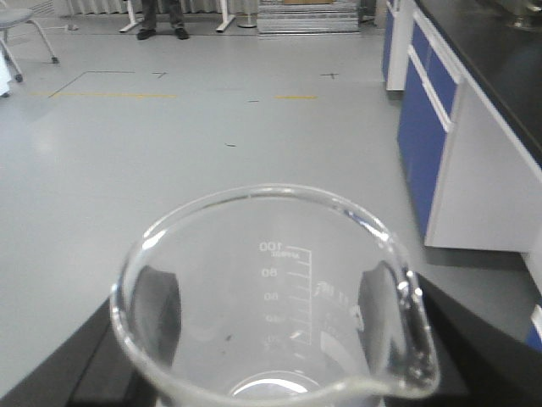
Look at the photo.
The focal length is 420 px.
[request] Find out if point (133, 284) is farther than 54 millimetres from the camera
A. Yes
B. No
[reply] A. Yes
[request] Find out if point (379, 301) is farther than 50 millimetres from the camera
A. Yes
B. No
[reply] A. Yes
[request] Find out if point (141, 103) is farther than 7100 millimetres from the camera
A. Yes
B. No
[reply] B. No
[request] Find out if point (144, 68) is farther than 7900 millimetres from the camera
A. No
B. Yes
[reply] A. No
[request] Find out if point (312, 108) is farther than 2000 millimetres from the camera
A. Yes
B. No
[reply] A. Yes
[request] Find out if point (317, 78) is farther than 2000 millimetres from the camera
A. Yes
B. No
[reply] A. Yes
